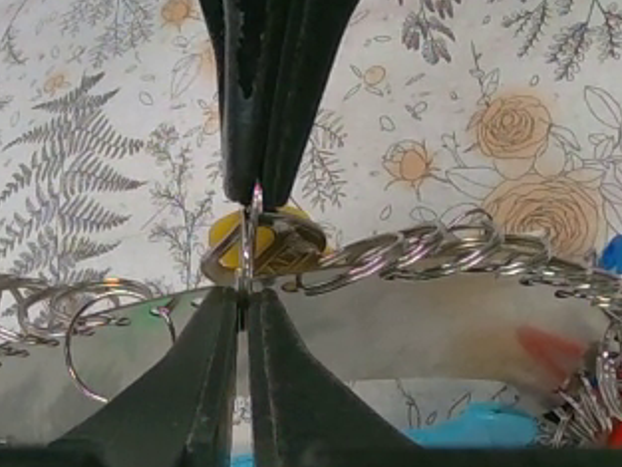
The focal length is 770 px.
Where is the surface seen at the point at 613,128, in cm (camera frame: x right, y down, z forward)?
(10.0, -3.5, 26.2)

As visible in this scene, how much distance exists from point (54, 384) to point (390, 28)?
0.21 m

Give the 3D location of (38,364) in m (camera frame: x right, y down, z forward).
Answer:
(-0.063, 0.030, 0.177)

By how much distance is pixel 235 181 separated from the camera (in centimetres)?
13.7

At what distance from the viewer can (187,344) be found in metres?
0.11

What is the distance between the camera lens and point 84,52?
41.1 cm

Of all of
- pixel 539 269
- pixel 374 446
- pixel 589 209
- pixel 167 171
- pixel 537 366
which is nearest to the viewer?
pixel 374 446

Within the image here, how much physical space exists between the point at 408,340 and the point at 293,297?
0.116 feet

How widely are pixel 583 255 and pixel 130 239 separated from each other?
7.31 inches

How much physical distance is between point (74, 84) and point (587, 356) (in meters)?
0.31

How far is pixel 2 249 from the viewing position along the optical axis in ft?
1.21

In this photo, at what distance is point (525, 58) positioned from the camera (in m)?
0.29

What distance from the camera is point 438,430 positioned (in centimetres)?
23.6

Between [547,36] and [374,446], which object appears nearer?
[374,446]

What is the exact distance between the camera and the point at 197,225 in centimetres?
32.1

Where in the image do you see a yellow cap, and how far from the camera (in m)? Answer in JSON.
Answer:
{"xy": [277, 239], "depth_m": 0.159}

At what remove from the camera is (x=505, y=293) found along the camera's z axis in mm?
166

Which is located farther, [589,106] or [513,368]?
[589,106]

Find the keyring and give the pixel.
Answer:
[414,265]
